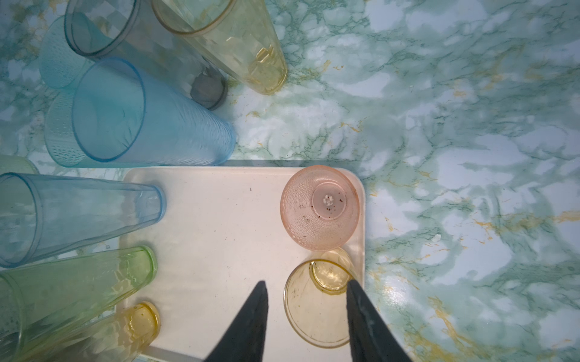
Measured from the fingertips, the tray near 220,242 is 23.9cm away.
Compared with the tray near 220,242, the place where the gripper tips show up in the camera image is lower.
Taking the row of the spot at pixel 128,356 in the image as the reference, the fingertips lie above it.
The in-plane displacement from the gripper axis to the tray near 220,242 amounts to 12.2cm left and 12.6cm down.
